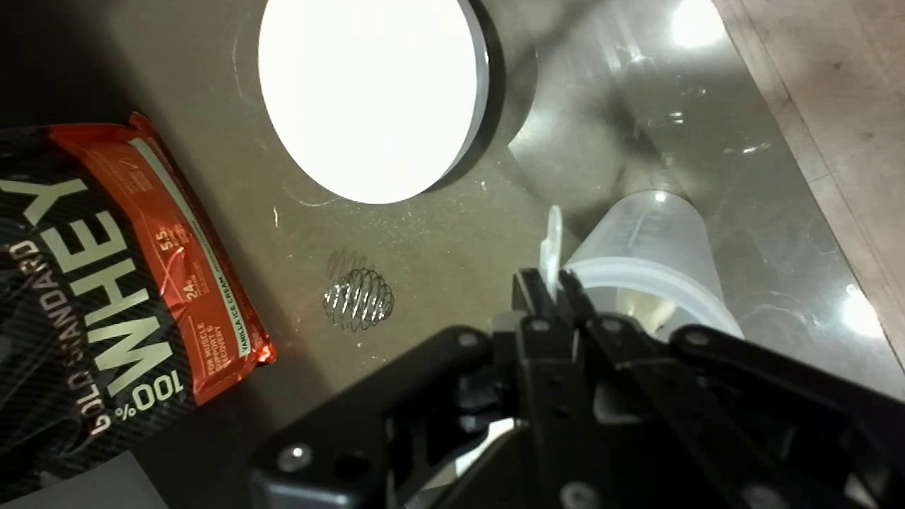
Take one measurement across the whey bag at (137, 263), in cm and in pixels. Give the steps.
Real size ~ 30.9 cm
Endpoints: (137, 115), (137, 442)
Apparent size = 442 - 115 = 327 px
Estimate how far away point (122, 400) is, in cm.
42.8
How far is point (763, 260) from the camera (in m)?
0.34
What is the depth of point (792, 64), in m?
0.30
